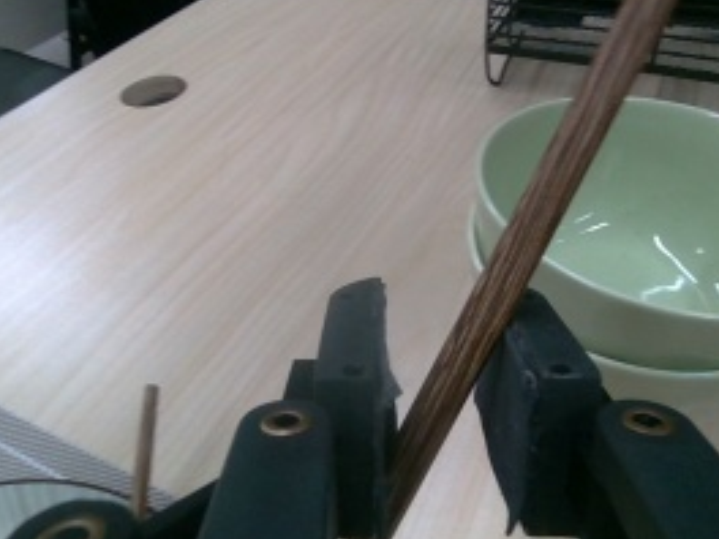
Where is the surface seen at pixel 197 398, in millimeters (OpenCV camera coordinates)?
(-67, 54, 245)

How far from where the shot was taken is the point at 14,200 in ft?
1.18

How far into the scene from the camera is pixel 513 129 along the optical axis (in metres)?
0.22

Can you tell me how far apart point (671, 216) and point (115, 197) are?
29.6 centimetres

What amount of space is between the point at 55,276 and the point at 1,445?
0.10 metres

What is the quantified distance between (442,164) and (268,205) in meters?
0.11

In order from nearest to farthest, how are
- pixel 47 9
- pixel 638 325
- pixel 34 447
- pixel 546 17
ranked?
pixel 638 325 < pixel 34 447 < pixel 546 17 < pixel 47 9

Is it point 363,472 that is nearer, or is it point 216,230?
point 363,472

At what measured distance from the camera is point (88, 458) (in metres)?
0.23

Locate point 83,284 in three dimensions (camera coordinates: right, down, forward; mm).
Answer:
(-140, 8, 300)

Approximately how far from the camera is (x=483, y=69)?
43.9 centimetres

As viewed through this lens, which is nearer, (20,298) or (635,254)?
(635,254)

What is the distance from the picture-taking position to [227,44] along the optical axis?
19.72 inches

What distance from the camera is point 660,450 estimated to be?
0.206 ft

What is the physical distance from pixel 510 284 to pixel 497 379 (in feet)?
0.05

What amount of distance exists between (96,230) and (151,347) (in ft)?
0.33

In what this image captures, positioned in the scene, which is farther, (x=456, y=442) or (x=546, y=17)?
(x=546, y=17)

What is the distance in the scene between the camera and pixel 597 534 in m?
0.07

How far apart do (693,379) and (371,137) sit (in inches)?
10.33

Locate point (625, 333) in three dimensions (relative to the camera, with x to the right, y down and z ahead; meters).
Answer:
(0.073, 0.018, 0.159)

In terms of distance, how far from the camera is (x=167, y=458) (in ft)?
0.74

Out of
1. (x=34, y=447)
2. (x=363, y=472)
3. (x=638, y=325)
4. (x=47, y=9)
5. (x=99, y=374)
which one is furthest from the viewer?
(x=47, y=9)

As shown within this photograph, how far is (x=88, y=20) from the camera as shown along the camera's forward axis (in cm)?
101.7
